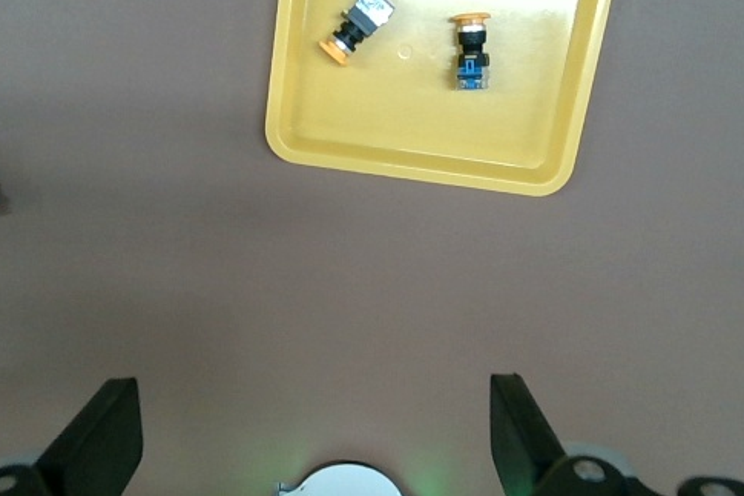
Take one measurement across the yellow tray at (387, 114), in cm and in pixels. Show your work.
Real size: about 33.3 cm
Edge pixels: (277, 28), (593, 73)
Size in the image = sqrt((593 - 277)^2 + (73 - 28)^2) = 319 px
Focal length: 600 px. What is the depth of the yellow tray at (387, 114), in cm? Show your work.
Depth = focal length * real size / size in the image = 600 * 33.3 / 319 = 62.6 cm
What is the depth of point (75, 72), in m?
0.651
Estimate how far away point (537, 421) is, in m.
0.124
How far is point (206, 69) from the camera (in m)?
0.646
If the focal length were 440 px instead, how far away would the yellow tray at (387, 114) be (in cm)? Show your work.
Depth = focal length * real size / size in the image = 440 * 33.3 / 319 = 45.9 cm
